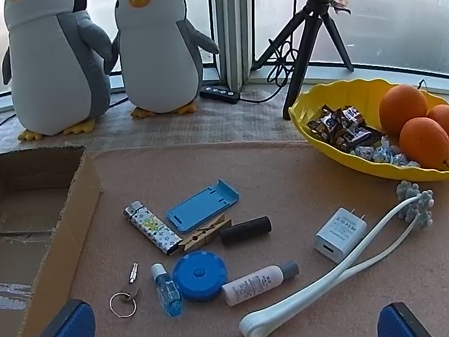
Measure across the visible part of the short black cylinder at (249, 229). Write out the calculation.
True size ≈ 5.2 cm
Edges: (220, 238), (270, 223)
Size in pixels = √((270 - 220)² + (238 - 223)²) = 52 px
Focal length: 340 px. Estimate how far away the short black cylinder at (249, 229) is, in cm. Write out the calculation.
Depth = focal length · true size / size in pixels = 340 · 5.2 / 52 = 34.0 cm
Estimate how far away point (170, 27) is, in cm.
41.5
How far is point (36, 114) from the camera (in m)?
0.46
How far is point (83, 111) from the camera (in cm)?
47.9
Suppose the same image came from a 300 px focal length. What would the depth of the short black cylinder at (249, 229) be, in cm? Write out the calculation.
Depth = focal length · true size / size in pixels = 300 · 5.2 / 52 = 30.0 cm
